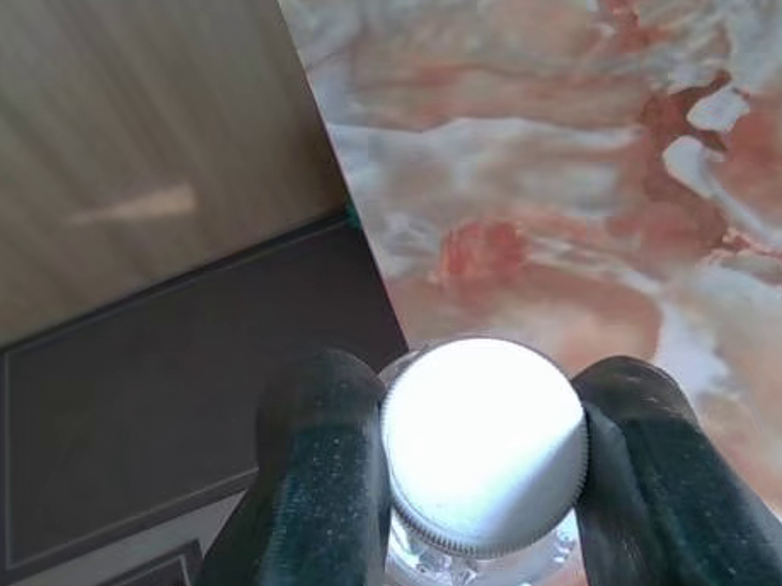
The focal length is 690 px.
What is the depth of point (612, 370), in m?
0.098
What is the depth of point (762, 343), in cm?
24.9
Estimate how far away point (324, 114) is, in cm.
36.0
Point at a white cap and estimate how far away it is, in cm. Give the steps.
Pixel: (481, 416)
Edge pixels: (472, 340), (499, 554)
Apparent size = √((499 - 472)² + (554 - 340)²) = 216 px
Actual size ≈ 2.8 cm
Distance from the camera = focal length · actual size / apparent size = 690 · 2.8 / 216 = 8.9 cm
